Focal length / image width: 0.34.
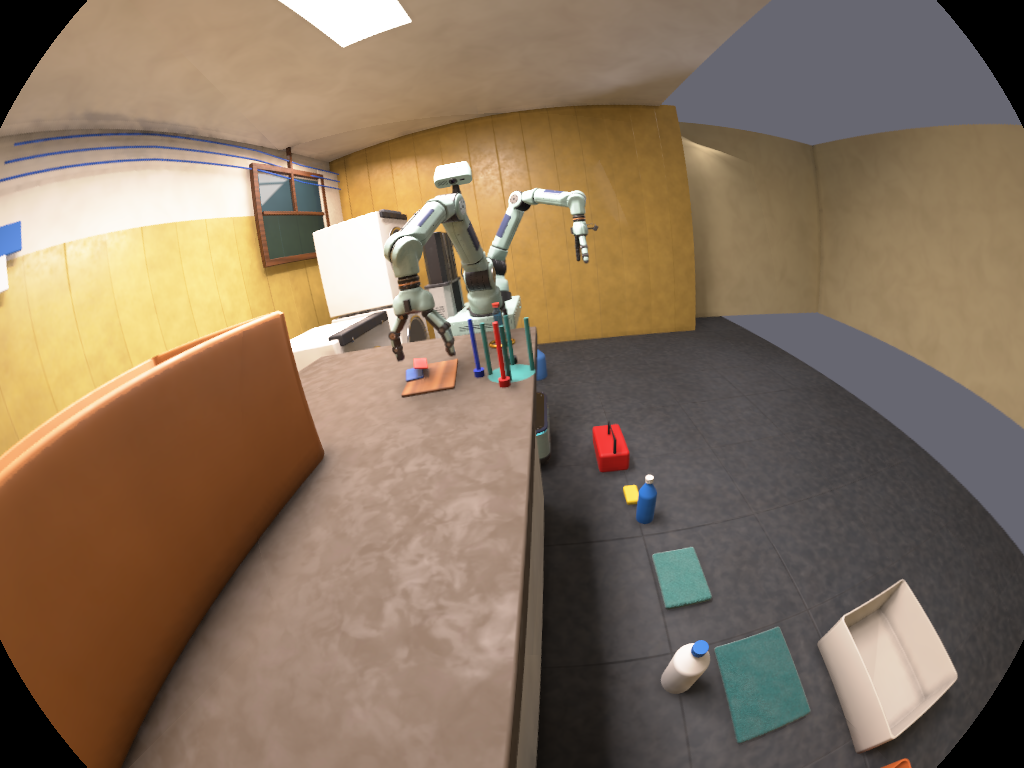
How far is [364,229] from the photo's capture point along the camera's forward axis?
2195mm

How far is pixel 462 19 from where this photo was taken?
1.194 metres

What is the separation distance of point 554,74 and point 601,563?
11.248 feet

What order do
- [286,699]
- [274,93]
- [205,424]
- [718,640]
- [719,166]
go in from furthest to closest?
[719,166]
[274,93]
[718,640]
[205,424]
[286,699]

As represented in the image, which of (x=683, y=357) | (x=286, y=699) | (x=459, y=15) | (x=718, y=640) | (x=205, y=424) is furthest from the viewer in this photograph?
(x=683, y=357)

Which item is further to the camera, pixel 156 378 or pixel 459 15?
pixel 459 15

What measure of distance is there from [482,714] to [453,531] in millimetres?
240

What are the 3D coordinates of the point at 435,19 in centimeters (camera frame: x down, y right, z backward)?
(-210.0, -44.1, -114.8)

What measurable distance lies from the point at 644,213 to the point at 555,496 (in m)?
3.145

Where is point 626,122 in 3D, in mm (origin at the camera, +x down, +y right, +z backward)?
(-2819, 1234, -2830)

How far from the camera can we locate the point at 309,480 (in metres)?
0.543

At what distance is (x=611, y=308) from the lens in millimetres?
3703

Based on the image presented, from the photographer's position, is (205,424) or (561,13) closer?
(205,424)

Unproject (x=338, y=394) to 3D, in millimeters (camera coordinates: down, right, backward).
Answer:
(31, -516, -938)

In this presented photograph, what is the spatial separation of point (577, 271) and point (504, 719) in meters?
3.771

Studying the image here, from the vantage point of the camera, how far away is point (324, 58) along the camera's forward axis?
1.221 m

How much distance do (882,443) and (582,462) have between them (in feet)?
6.716

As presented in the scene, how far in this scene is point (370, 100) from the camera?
2.013m

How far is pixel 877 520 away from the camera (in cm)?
86.0

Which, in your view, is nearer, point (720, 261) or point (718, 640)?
point (718, 640)

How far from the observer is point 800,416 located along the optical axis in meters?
1.758

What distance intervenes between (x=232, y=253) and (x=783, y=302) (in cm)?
659.3

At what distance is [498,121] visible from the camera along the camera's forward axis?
9.673 ft
